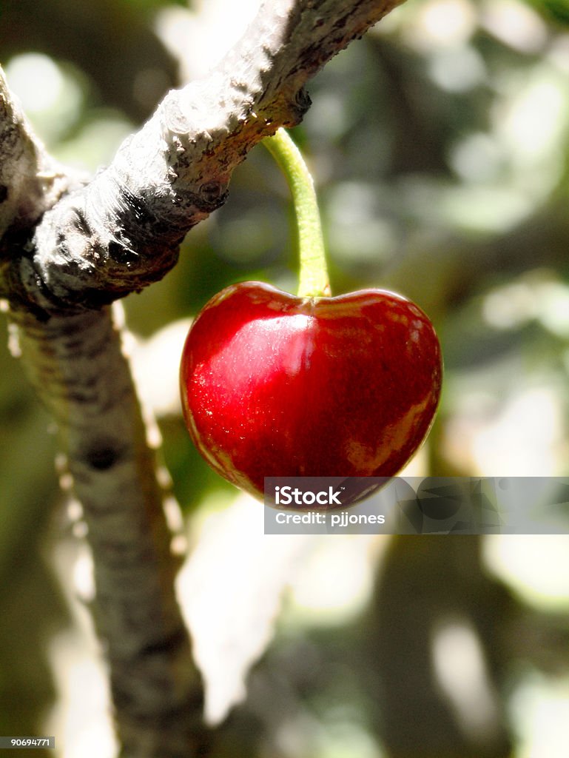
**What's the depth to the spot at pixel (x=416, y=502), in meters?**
0.133 m

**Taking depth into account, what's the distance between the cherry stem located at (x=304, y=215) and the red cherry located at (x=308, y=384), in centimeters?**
1.6 cm

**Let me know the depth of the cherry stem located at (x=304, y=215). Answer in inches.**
3.9 in

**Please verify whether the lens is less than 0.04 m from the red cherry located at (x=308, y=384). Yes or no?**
No

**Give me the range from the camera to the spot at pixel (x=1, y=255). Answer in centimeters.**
10.2 cm

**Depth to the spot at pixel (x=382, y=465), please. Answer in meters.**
0.101 m

